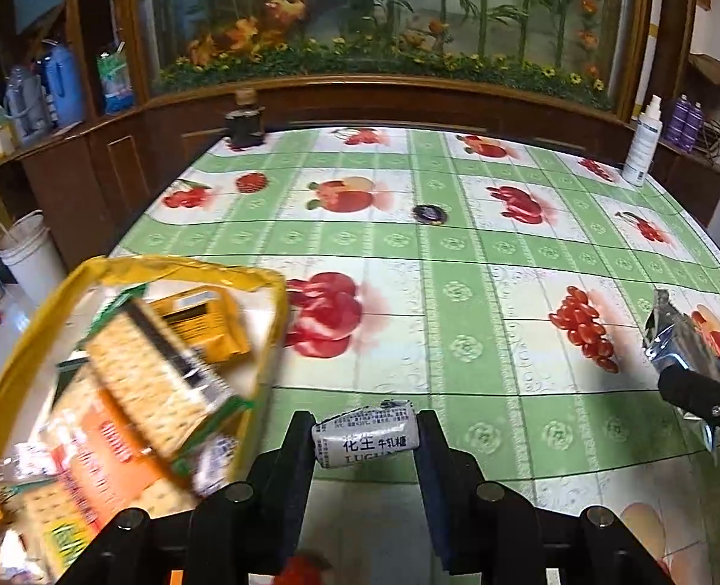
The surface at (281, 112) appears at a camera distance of 115 centimetres.
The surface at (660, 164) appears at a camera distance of 104 centimetres.
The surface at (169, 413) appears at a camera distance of 15 centimetres.
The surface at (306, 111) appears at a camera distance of 115 centimetres.
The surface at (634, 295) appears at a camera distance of 30 centimetres.
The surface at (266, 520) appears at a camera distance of 7 centimetres.
